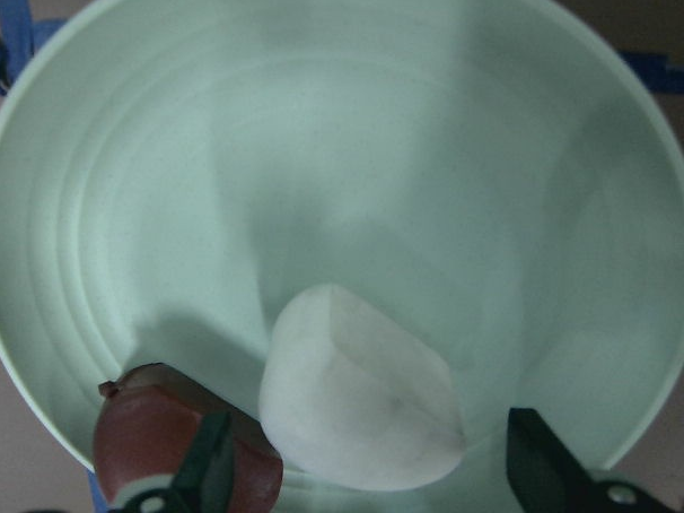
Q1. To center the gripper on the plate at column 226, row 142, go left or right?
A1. Left

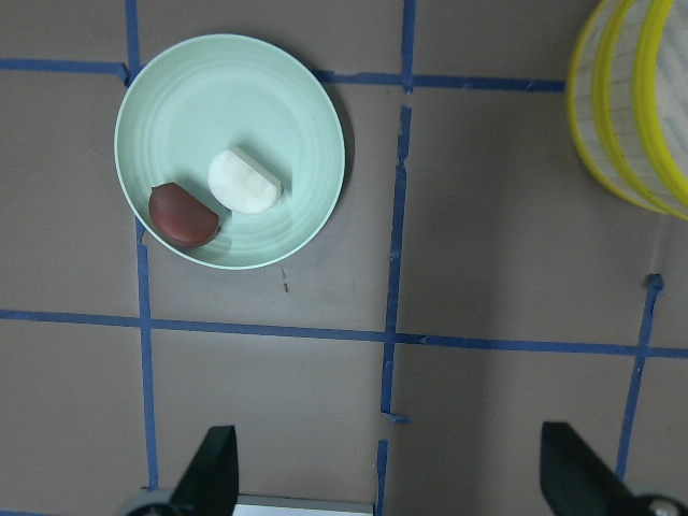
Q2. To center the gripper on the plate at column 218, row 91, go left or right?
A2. Left

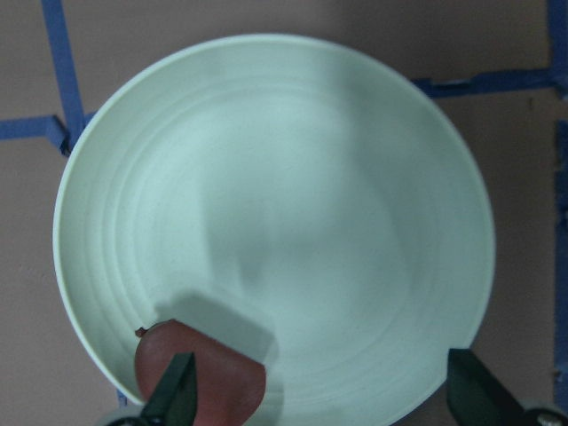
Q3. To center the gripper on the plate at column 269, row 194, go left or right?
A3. Left

